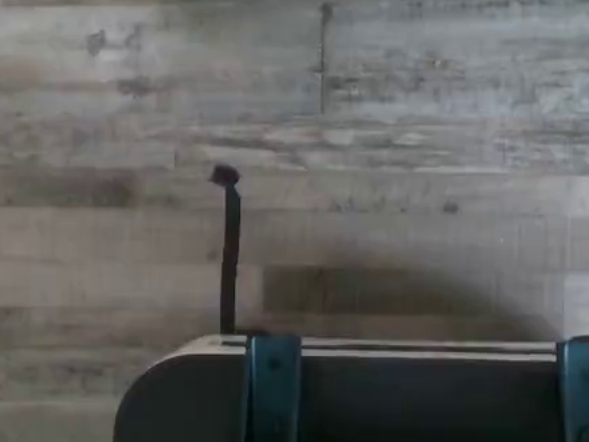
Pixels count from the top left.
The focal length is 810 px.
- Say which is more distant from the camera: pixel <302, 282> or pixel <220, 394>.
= pixel <302, 282>
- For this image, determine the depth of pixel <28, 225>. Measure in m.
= 1.016
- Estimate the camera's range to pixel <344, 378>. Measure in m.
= 0.646
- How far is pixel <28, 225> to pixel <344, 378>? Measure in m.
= 0.537
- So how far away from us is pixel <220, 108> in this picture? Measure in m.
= 0.982
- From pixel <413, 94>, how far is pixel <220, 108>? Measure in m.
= 0.233
